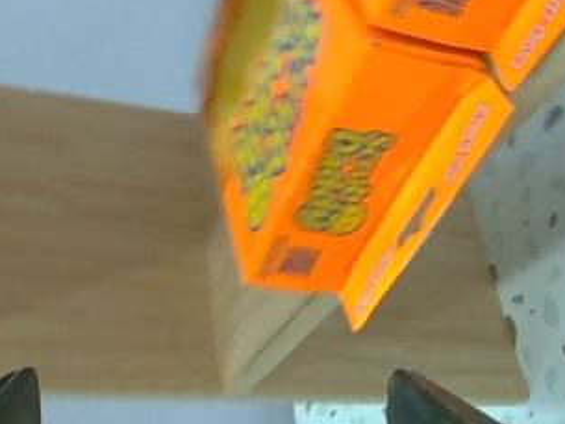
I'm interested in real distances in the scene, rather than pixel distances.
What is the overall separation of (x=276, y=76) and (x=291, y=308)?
0.112 meters

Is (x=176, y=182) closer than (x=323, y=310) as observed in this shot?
No

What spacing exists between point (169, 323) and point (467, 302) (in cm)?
21.5

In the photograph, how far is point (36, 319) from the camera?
375mm

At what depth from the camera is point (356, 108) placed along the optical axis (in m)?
0.222

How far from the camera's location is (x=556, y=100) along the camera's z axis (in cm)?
49.6

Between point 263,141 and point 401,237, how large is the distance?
0.194 feet

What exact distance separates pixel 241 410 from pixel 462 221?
1.267 ft

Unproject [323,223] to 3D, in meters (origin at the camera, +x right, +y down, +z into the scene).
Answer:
(0.014, 0.004, 0.255)

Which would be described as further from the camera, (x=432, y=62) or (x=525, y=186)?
(x=525, y=186)

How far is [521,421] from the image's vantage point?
0.483m

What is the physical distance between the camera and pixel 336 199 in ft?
0.818

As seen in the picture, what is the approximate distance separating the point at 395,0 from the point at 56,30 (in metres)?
0.529

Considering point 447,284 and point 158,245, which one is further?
point 447,284

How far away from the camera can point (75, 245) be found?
407mm

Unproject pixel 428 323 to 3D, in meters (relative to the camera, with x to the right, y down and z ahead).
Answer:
(0.095, 0.073, 0.482)

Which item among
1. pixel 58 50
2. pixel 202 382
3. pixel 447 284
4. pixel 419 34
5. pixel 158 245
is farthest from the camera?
pixel 58 50

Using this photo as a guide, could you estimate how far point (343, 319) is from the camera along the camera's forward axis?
453mm

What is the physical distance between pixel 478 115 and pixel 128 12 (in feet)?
1.715

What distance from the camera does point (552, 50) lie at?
20.4 cm

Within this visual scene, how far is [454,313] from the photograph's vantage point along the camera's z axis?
49.6cm

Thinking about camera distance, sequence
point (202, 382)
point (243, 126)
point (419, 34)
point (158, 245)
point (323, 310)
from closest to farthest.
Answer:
point (419, 34) → point (243, 126) → point (323, 310) → point (202, 382) → point (158, 245)

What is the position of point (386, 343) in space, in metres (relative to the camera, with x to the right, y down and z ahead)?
(0.065, 0.083, 0.458)
